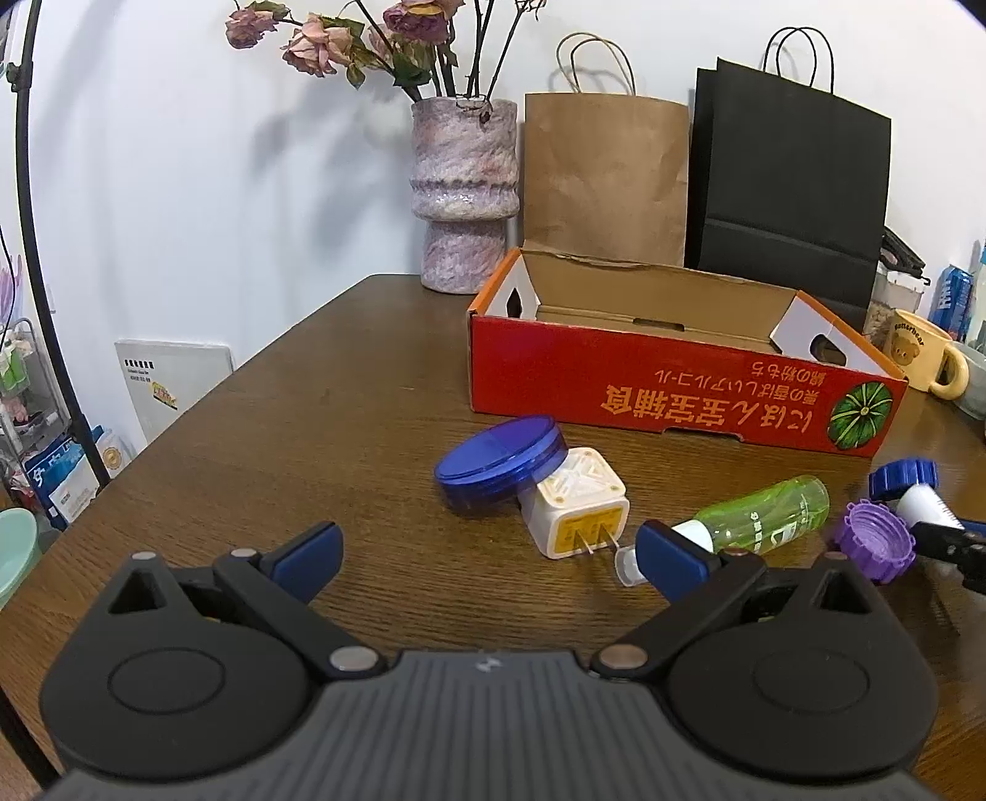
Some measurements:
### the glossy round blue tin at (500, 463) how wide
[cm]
Around 6.3 cm across.

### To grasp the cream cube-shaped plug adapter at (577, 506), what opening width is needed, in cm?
Somewhere near 4.9 cm.

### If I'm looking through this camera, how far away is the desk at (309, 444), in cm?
27.7 cm.

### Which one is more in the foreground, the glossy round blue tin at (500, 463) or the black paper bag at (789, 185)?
The nearer one is the glossy round blue tin.

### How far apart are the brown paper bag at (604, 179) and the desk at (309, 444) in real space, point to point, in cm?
About 44.3 cm apart.

